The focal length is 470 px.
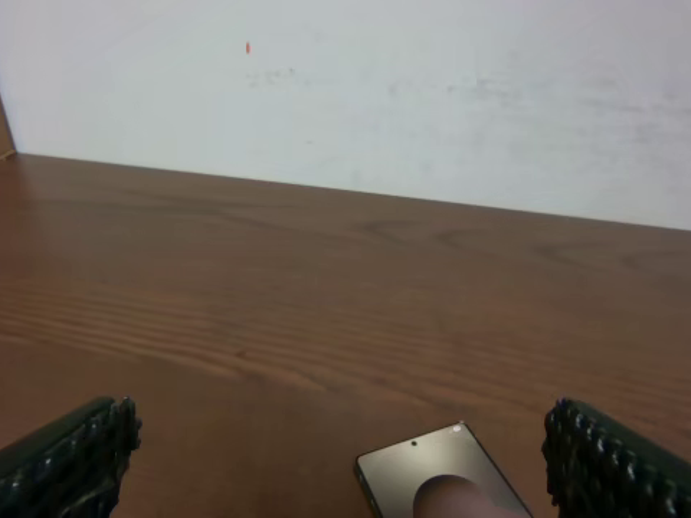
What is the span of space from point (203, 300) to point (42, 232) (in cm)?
21.7

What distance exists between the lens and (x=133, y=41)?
562 mm

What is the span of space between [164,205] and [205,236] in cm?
9.6

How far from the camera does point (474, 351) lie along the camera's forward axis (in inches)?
14.67

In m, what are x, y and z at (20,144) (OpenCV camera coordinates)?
(-0.458, -0.162, 0.651)

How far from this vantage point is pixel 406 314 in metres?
0.409

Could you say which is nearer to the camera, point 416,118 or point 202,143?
point 416,118

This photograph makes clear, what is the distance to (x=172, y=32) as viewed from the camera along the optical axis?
0.552 metres

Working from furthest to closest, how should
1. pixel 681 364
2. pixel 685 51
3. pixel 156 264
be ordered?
pixel 685 51 > pixel 156 264 > pixel 681 364

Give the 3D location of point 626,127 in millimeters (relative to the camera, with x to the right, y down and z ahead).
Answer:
(332, -155, 549)

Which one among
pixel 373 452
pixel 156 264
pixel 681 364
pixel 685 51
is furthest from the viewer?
pixel 685 51

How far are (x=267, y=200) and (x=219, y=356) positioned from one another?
281mm

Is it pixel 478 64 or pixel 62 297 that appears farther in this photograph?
pixel 478 64

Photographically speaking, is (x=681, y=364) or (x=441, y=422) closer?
(x=441, y=422)

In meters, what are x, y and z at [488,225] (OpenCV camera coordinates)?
(0.175, -0.041, 0.573)

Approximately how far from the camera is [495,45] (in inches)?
20.46

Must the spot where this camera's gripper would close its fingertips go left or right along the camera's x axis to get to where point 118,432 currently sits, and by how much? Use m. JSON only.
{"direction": "left", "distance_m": 0.043}

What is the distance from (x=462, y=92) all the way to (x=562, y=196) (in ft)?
0.620

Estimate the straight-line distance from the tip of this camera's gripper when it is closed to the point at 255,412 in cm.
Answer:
22.9

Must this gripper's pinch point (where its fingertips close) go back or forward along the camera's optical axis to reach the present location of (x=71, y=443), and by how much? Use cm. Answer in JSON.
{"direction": "back", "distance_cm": 2.0}

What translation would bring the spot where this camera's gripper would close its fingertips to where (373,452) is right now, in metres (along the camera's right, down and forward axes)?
(0.018, 0.080, 0.180)

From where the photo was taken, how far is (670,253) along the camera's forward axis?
54.4 centimetres

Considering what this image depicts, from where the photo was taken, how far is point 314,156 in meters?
0.610

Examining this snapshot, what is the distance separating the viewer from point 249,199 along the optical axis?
58.3 centimetres

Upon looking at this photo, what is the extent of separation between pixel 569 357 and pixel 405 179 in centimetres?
31.7

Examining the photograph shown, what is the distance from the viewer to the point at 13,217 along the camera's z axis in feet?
1.640

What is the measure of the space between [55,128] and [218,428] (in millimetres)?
546
